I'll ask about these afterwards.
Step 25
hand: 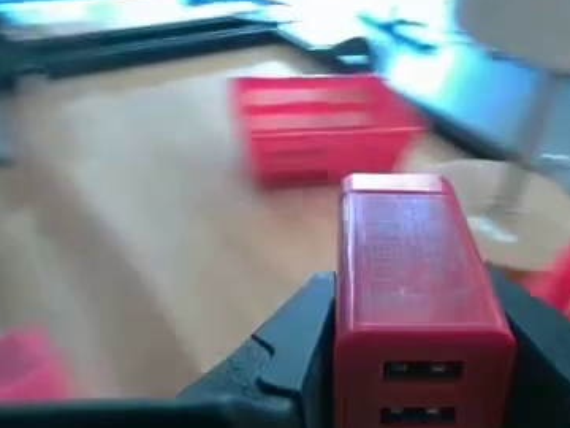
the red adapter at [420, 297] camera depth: 7.8 centimetres.
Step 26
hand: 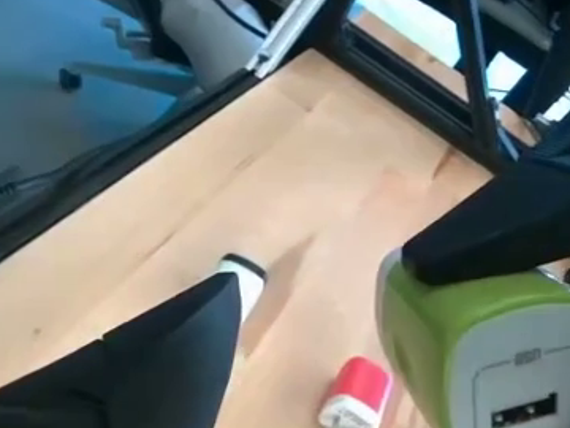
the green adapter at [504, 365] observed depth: 7.7 centimetres.
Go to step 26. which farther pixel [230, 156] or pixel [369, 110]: Pixel [369, 110].
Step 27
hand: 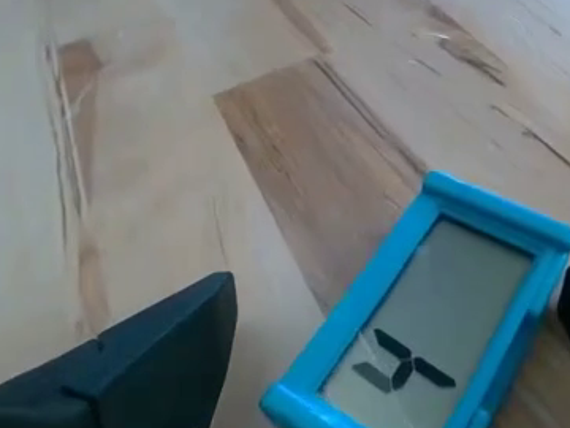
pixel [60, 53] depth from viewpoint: 18.1 centimetres.
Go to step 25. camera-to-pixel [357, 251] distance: 9.1 centimetres.
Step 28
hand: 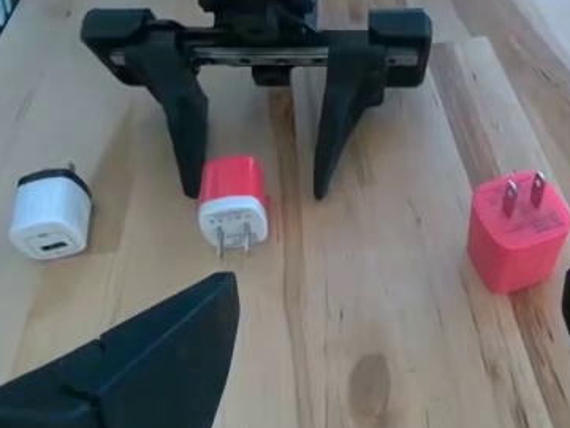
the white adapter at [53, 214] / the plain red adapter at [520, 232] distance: 21.2 centimetres.
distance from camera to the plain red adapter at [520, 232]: 18.9 centimetres.
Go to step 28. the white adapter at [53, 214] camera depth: 26.1 centimetres.
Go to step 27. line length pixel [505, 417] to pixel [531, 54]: 9.9 centimetres.
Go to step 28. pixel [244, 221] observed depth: 24.5 centimetres.
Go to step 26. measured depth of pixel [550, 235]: 8.0 centimetres.
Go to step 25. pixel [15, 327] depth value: 32.7 centimetres.
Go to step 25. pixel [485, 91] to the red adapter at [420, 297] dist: 298.6 centimetres.
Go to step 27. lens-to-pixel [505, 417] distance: 8.8 centimetres.
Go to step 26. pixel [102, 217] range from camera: 32.7 centimetres.
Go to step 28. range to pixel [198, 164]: 27.5 centimetres.
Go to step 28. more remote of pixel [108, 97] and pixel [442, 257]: Pixel [108, 97].
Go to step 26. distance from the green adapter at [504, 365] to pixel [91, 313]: 25.0 centimetres.
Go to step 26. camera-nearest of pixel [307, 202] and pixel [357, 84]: Pixel [307, 202].
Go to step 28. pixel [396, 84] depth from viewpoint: 28.6 centimetres.
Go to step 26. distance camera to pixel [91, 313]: 28.6 centimetres.
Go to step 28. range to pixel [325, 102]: 25.9 centimetres.
